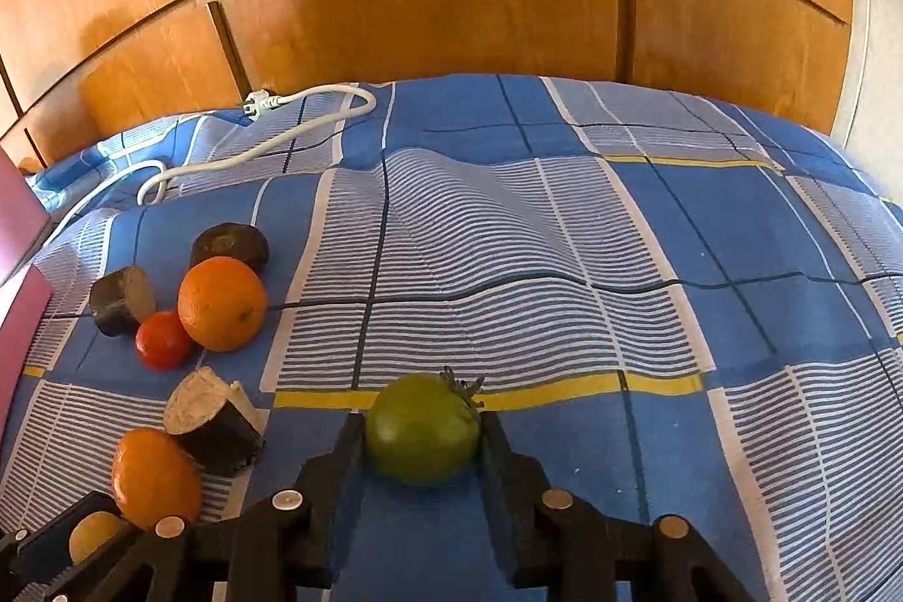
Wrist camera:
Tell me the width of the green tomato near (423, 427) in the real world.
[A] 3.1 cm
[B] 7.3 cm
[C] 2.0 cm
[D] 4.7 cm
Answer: [A] 3.1 cm
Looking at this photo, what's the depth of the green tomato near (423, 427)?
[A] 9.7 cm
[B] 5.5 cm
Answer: [A] 9.7 cm
